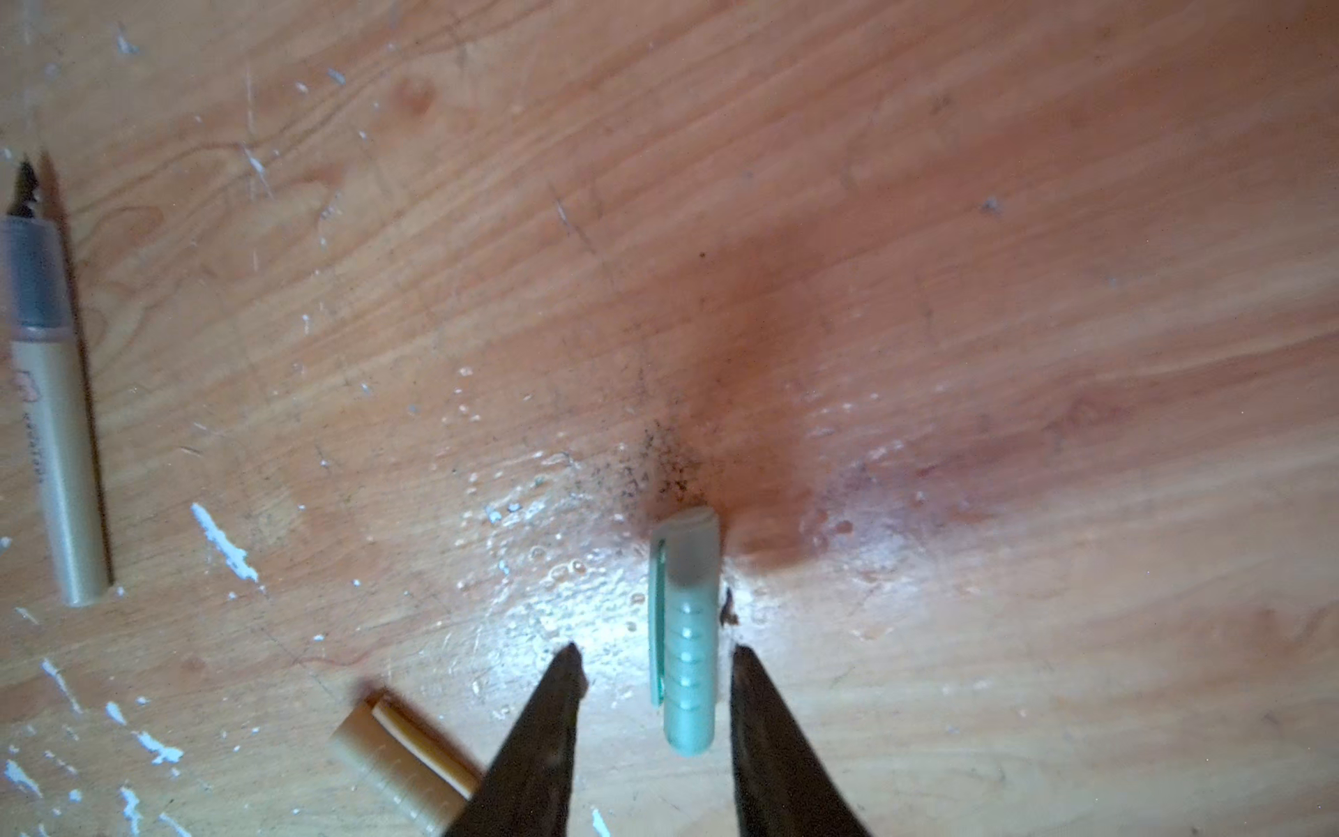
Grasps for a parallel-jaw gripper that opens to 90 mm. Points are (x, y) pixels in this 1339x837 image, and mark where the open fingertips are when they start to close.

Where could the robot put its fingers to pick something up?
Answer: [[610, 608], [766, 630]]

